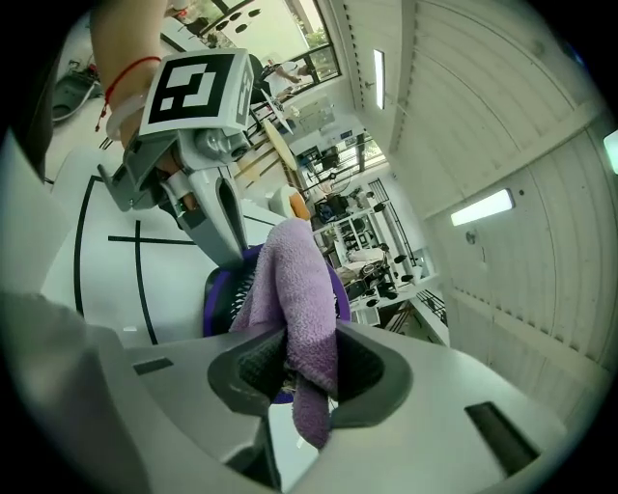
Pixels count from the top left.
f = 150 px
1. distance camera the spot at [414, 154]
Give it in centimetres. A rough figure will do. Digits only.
240
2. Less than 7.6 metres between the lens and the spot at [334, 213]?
yes
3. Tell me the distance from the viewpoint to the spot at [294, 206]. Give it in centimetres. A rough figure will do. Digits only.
247
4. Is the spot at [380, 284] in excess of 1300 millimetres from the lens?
yes
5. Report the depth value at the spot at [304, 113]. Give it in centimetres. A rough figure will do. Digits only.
289
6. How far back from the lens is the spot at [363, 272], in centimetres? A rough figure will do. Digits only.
191
